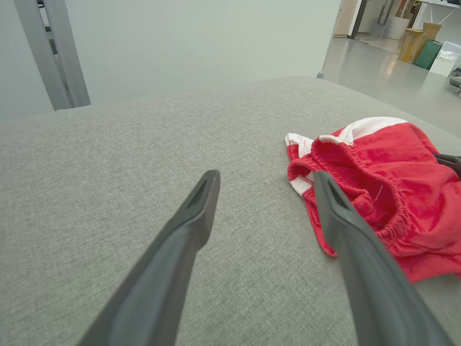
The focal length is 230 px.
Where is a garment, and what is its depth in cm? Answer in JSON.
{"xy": [398, 206], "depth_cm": 18.2}
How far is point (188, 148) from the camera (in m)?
0.243
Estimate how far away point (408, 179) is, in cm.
19.9
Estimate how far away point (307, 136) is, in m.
0.306
